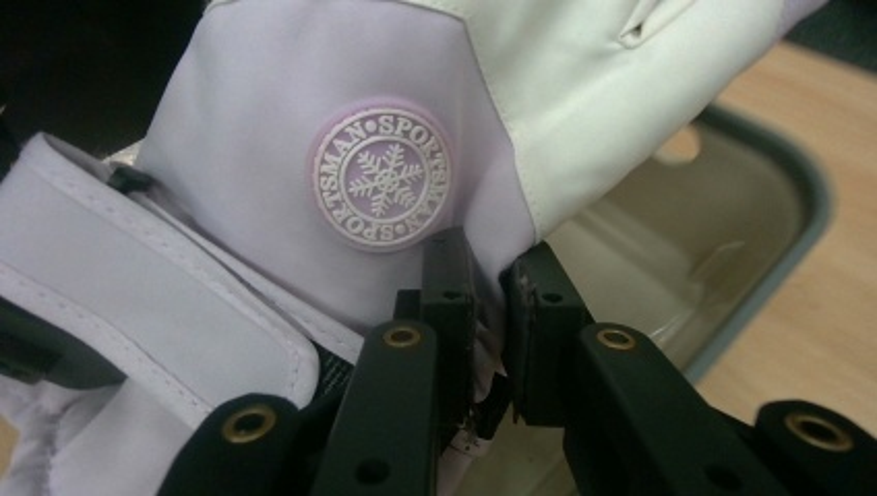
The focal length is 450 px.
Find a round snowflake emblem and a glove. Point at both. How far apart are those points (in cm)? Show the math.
Round snowflake emblem: at (381, 166), depth ≈ 9.5 cm
Glove: at (369, 122), depth ≈ 9.3 cm
Gap across the image ≈ 0.9 cm
Depth gap = 9.5 − 9.3 = 0.2 cm
Total distance = √(gap across the image² + depth gap²) = √(0.9² + 0.2²) = 0.9 cm
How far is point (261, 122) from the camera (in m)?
0.094
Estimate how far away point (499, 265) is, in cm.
10.0
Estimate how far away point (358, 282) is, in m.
0.101
